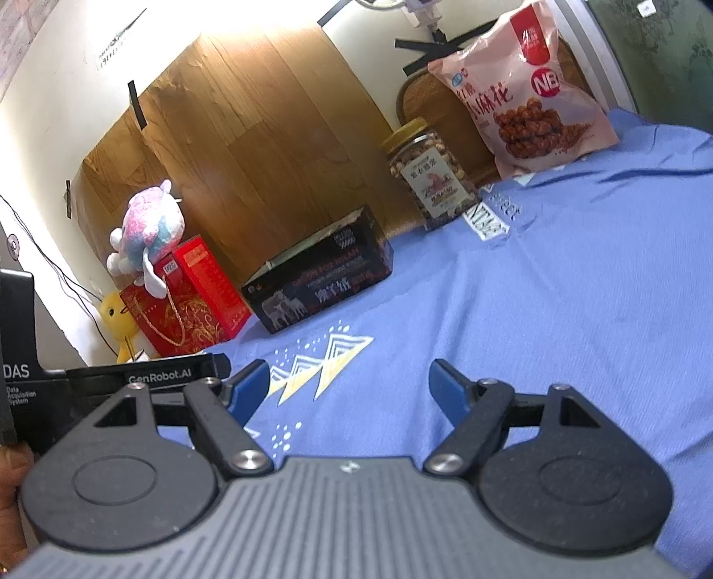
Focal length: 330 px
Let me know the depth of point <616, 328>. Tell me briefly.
0.147 metres from the camera.
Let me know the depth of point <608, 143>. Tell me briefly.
0.308 metres from the camera.
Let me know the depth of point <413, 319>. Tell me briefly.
0.287 metres from the camera.
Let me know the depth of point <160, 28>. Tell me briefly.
0.447 metres from the camera.
